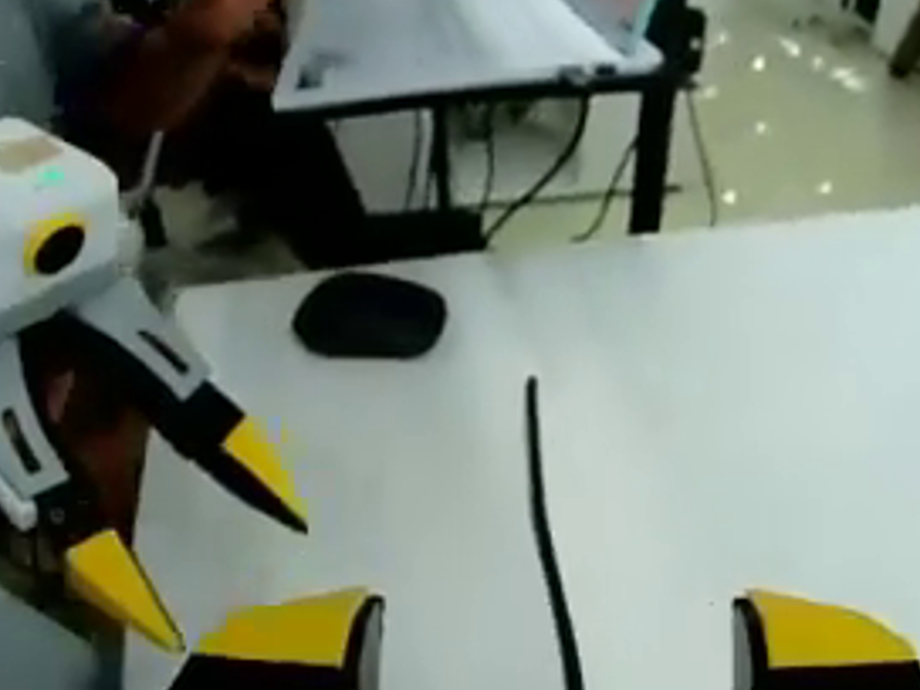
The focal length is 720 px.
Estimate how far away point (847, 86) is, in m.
3.323
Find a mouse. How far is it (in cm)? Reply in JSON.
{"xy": [356, 312], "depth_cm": 44.9}
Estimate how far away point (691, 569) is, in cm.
32.0
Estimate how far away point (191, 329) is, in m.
0.456
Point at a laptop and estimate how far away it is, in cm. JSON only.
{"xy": [559, 15], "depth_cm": 57.7}
